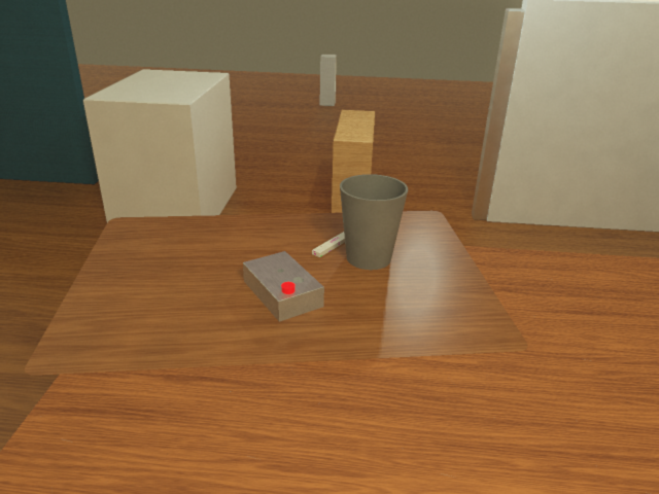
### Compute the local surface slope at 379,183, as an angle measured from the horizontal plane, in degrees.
83 deg

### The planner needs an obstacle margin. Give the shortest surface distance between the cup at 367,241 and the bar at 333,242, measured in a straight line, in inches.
1 in

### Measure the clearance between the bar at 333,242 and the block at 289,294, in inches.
2 in

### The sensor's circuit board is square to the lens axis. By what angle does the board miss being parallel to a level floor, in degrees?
61 deg

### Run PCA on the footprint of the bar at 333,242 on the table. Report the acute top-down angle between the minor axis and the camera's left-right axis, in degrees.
37 deg

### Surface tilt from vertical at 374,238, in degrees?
7 deg

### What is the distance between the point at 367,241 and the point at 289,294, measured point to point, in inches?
6 in

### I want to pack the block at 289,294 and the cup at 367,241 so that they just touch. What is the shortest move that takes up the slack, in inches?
3 in

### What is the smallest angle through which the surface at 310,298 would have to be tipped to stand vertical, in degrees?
0 deg

